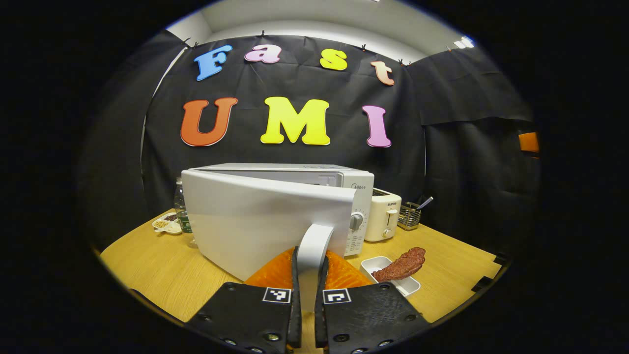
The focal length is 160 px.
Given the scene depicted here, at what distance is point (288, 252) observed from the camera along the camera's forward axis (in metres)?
0.121

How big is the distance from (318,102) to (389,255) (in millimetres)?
831

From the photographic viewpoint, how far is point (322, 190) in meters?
0.134

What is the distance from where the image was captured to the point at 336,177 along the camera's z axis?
301mm

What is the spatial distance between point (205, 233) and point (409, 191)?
1036 mm

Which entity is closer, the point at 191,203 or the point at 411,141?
the point at 191,203

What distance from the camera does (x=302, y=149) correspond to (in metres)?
0.749

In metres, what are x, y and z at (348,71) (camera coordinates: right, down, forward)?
(0.225, -0.781, 0.757)

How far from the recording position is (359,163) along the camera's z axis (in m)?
0.785

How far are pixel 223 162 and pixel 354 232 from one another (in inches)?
25.54

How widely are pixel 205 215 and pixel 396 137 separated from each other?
976mm

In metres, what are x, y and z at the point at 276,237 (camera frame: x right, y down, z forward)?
(-0.037, 0.066, 0.147)

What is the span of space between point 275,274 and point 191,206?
0.221m

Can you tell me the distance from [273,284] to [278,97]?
0.851m

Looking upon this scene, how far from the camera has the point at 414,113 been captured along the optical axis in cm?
83.6

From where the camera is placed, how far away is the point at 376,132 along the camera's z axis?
2.572ft

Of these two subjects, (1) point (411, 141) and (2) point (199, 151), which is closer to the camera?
(2) point (199, 151)

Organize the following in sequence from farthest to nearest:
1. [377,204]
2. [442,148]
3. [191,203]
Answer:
[442,148] → [377,204] → [191,203]

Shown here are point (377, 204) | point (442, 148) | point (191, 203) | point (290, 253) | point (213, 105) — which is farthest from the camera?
point (442, 148)

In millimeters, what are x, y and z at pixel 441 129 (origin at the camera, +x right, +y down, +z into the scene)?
(844, -378, 721)

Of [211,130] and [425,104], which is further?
[425,104]

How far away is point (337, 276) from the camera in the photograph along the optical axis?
0.284ft

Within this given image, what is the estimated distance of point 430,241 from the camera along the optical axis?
0.369 meters
